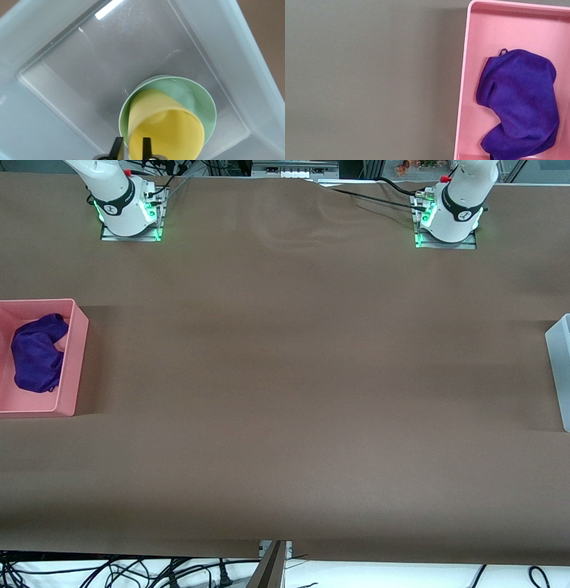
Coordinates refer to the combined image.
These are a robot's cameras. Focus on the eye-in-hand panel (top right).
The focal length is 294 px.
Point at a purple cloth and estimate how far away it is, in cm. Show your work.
Pixel: (521, 106)
Edges: (513, 50), (520, 158)
Span in pixels = sqrt((520 - 513)**2 + (158 - 50)**2) = 108 px
Real span ~ 22.5 cm
Depth = focal length * real span / span in pixels = 294 * 22.5 / 108 = 61.2 cm
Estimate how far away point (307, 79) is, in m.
0.587
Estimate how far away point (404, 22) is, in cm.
55.2
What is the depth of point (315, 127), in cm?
62.2
